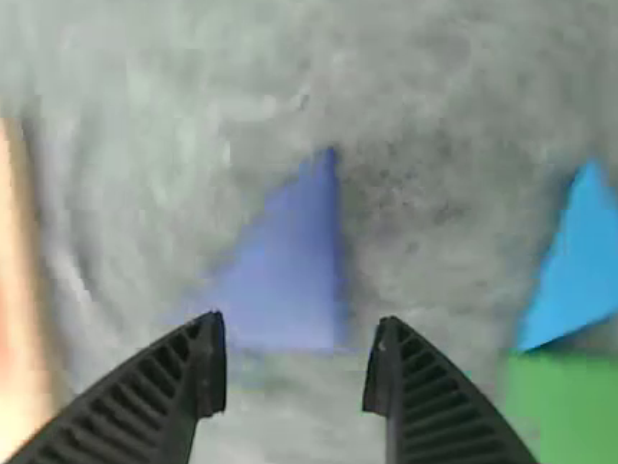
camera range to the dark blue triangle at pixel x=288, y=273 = 0.168 m
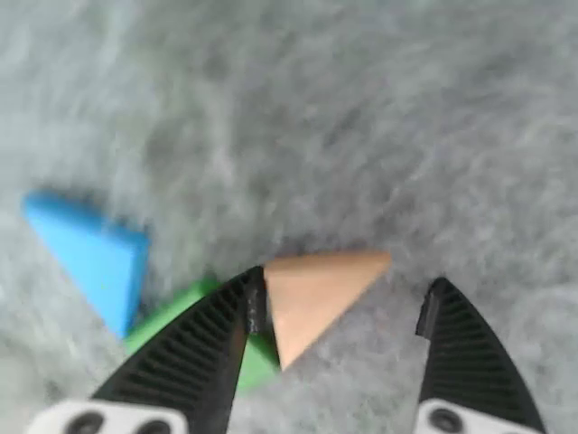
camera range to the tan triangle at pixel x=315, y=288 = 0.116 m
